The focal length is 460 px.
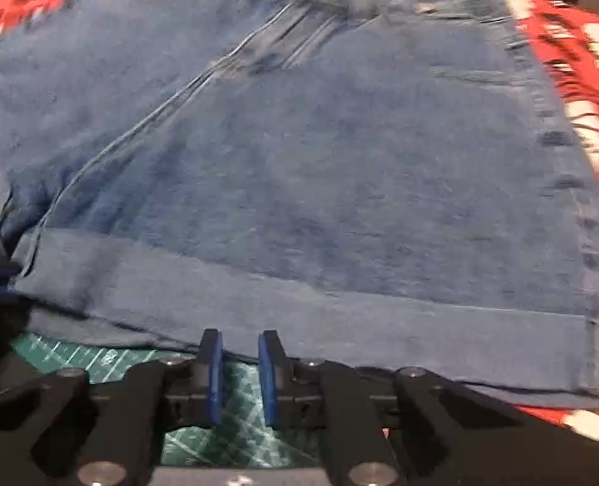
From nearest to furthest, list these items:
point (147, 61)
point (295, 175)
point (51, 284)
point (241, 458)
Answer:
point (241, 458) → point (51, 284) → point (295, 175) → point (147, 61)

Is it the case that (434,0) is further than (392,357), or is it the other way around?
(434,0)

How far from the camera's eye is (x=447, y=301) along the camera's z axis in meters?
0.19

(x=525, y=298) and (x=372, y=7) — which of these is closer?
(x=525, y=298)

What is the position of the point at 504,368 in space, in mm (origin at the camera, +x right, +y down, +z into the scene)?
(85, 51, 172)

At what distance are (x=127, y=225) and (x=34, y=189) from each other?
0.229ft

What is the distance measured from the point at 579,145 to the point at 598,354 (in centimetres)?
13.6

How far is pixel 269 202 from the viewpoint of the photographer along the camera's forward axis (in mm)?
218

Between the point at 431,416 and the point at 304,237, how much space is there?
13.9 cm

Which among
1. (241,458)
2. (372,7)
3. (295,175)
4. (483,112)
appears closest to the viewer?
(241,458)

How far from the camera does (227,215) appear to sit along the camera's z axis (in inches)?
8.39

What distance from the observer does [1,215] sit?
21.1cm

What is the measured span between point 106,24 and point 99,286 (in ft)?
0.82

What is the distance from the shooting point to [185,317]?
0.18m

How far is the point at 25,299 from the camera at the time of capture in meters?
0.18

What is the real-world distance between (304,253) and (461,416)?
129 mm

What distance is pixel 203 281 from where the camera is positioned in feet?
0.64

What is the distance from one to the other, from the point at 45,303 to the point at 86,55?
8.37 inches

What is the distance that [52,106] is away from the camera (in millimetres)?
268

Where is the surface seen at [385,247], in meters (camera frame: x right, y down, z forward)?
(0.039, 0.002, 0.205)

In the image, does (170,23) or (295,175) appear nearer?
(295,175)

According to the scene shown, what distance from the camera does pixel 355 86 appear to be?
271 millimetres

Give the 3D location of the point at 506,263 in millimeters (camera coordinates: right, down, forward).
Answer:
(96, 10, 199)
